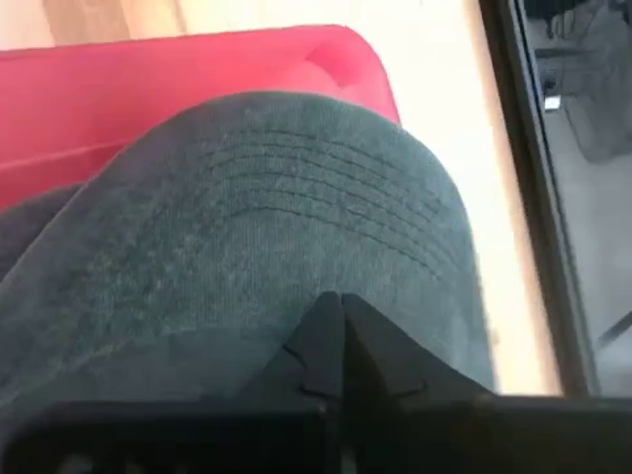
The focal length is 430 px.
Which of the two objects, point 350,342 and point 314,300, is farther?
point 314,300

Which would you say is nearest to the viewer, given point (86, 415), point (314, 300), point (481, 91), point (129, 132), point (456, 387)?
point (86, 415)

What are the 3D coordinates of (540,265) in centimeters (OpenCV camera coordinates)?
(15.7, 2.0, 30.5)

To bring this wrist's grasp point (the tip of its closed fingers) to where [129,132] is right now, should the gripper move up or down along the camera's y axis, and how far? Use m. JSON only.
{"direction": "up", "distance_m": 0.054}

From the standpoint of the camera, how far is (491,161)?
27.8 cm

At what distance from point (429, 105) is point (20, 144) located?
202 mm

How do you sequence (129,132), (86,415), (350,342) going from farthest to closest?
1. (129,132)
2. (350,342)
3. (86,415)

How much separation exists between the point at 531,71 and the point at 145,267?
297 mm

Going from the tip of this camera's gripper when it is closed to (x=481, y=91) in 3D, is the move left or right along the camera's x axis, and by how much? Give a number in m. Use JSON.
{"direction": "right", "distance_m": 0.099}

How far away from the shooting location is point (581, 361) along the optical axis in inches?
12.13

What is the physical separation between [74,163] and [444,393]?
0.129m

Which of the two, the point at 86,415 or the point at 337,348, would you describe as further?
the point at 337,348

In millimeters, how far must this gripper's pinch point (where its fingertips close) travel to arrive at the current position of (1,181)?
108

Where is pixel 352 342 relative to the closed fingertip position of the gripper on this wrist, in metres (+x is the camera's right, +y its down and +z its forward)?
(0.000, 0.001, -0.025)

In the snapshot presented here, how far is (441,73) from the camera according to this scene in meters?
0.255

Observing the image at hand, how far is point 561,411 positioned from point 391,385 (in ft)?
0.102

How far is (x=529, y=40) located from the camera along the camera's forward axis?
0.962ft

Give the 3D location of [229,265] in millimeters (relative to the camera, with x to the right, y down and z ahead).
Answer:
(-20, 7, 100)

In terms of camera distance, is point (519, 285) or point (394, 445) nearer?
point (394, 445)

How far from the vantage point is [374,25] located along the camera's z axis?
0.227 metres

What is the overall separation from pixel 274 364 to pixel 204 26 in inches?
6.07

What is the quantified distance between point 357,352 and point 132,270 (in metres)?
0.051

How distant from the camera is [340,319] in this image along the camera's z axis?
0.291ft

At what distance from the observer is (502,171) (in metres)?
0.284

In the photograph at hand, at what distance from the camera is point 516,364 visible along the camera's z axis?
0.283 m

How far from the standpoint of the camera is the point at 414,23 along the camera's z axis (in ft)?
0.802

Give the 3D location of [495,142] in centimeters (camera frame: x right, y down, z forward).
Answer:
(11.7, -6.1, 28.2)
